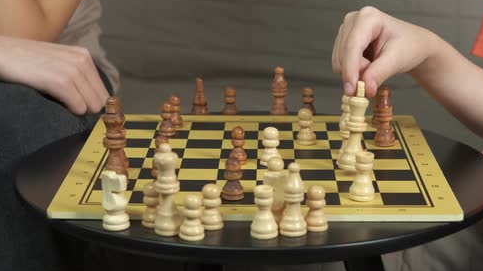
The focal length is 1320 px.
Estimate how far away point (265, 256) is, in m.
1.196
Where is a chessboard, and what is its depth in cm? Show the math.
Location: (210, 154)
Opposite edges: (75, 163), (444, 178)
Size in pixels = √((444 - 75)² + (178 - 163)²) = 369 px
Real size ≈ 38.9 cm
Depth = focal length · real size / size in pixels = 1320 · 38.9 / 369 = 139.2 cm
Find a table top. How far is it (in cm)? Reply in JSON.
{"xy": [276, 250], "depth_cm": 119.3}
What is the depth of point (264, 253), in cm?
119.4
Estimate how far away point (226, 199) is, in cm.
129.7
